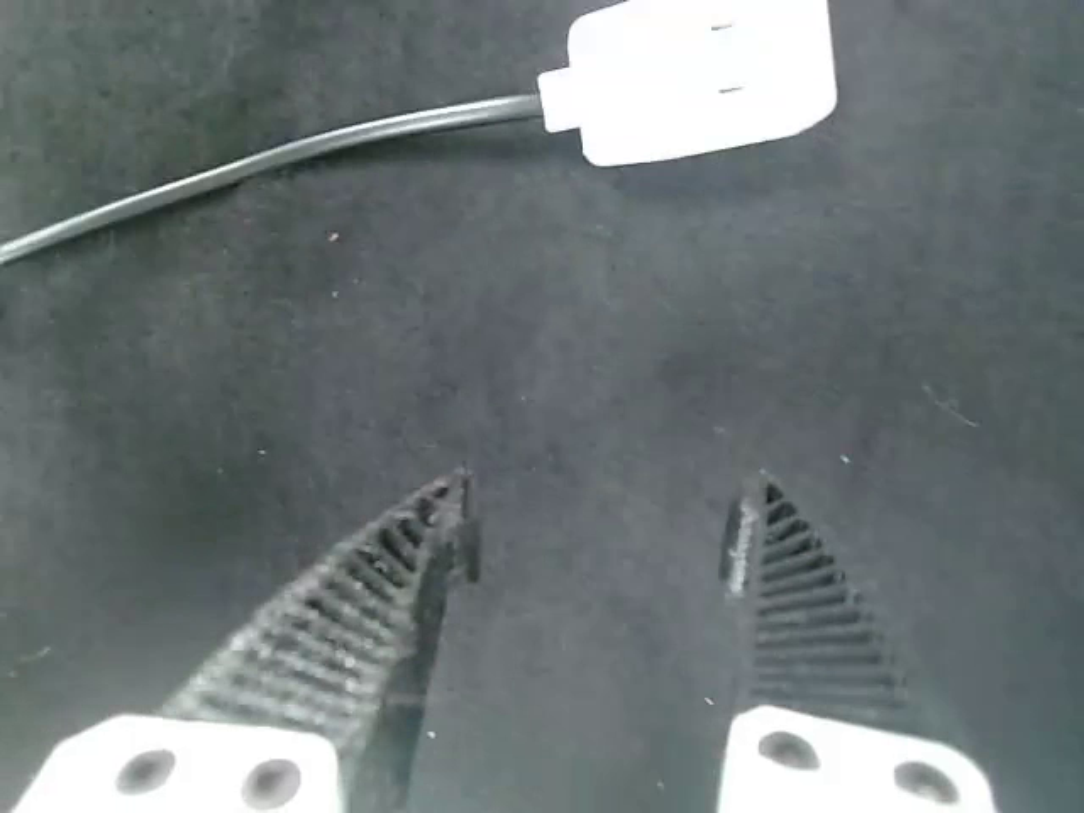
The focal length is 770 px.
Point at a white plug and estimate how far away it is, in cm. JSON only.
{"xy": [664, 80], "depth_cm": 15.5}
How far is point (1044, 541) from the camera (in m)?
0.178
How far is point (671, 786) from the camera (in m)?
0.189
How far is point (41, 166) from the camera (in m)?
0.175
